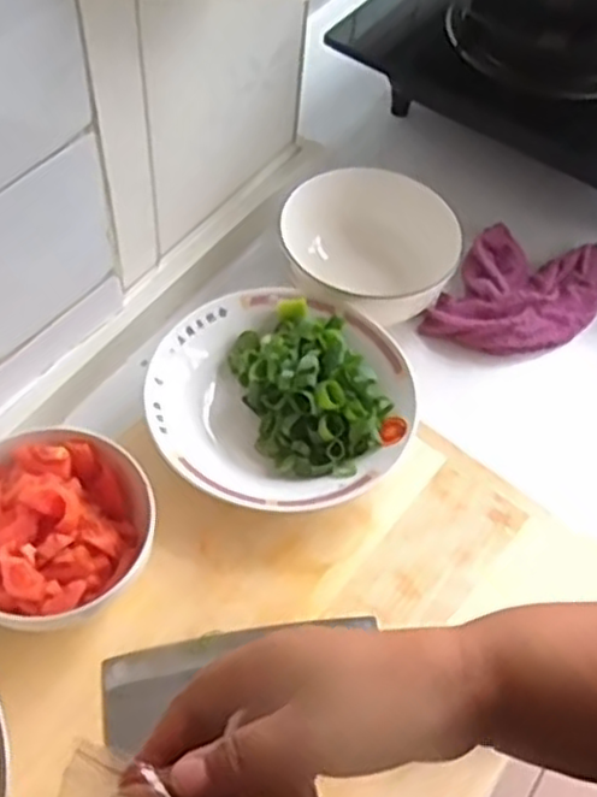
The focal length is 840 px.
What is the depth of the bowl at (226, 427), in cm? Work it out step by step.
Edges: (143, 399), (417, 399)
Actual span ≈ 20.5 cm
Span in pixels = 417 - 143 = 274 px
Depth = focal length × actual span / span in pixels = 840 × 20.5 / 274 = 62.8 cm
